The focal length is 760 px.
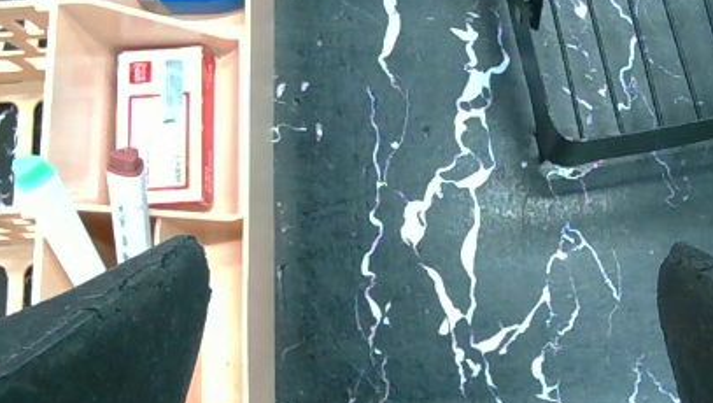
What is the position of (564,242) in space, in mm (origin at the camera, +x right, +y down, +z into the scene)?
(96, 19, 340)

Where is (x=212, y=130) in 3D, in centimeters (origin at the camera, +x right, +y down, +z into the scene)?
(-6.2, -3.1, 34.1)

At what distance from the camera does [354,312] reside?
350 millimetres

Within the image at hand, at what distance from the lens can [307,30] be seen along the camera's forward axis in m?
0.375

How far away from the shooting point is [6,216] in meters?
0.298

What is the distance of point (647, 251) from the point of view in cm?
33.3

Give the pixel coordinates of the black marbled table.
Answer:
(398, 90)

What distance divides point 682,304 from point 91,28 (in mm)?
264

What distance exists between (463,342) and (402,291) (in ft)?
0.118

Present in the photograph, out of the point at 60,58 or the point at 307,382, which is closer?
the point at 60,58

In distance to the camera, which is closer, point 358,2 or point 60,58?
point 60,58

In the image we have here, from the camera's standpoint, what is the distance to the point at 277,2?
0.380 metres

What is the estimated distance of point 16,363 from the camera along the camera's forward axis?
9.0 centimetres

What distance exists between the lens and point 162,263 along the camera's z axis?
131 millimetres

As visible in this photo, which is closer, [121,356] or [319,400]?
[121,356]

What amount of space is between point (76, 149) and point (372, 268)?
5.29 inches

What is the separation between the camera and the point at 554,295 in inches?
13.26

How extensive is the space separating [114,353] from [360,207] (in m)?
0.247
